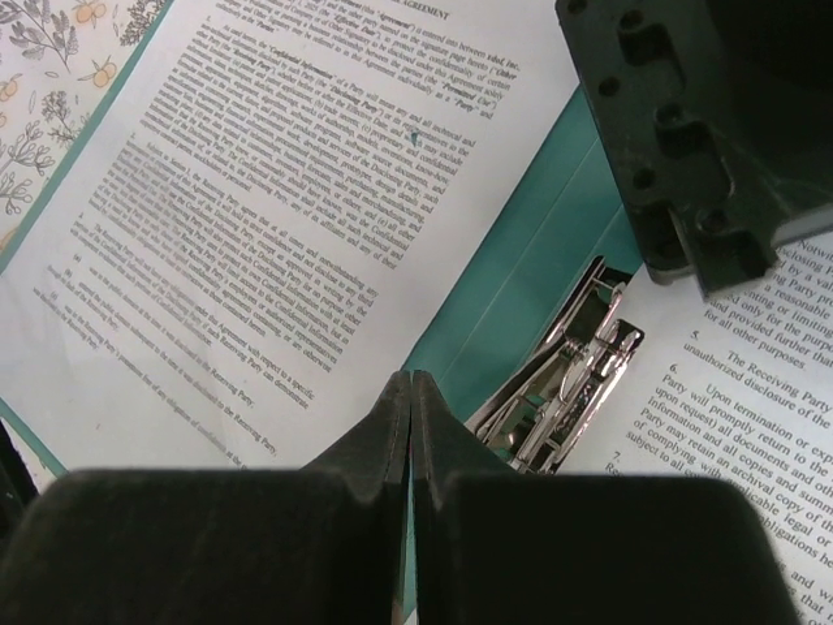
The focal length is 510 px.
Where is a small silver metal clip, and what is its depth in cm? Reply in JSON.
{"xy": [539, 413], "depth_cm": 17.7}
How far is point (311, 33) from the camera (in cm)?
23.7
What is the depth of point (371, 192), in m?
0.213
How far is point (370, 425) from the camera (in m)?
0.100
